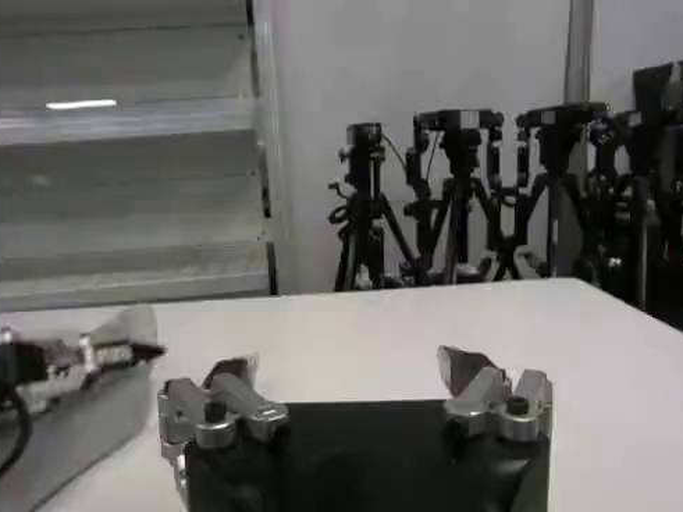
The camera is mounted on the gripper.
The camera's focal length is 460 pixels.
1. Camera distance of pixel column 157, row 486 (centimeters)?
Approx. 30.9 centimeters
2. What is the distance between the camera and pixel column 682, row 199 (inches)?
Approx. 44.9 inches
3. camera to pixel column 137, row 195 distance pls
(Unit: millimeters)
Approx. 1382 millimeters
